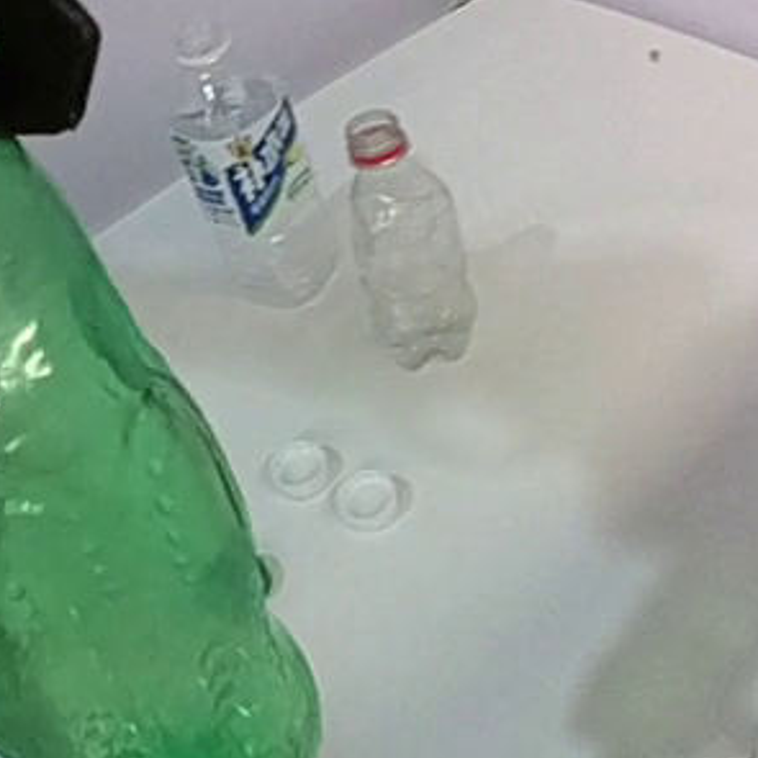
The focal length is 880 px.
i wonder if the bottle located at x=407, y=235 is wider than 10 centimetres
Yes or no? No
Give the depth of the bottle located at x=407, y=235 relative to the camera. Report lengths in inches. 17.3 inches
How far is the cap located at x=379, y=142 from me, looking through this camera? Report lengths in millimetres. 414 millimetres
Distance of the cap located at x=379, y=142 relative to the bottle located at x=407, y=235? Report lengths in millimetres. 51 millimetres
